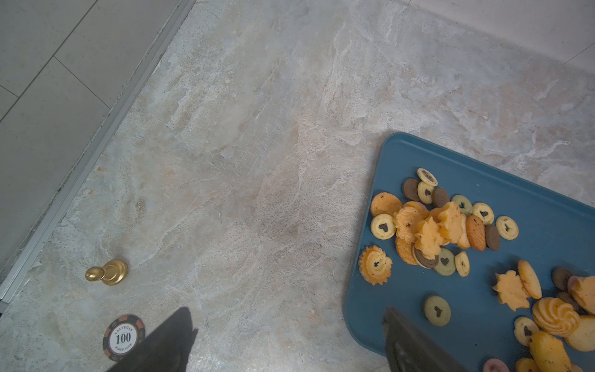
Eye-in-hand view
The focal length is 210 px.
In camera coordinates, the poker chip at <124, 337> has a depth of 8.4 in.
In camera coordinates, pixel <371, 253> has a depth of 9.8 in.
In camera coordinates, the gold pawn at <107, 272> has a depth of 8.5 in.
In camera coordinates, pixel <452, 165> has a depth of 11.8 in.
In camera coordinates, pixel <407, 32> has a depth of 14.1 in.
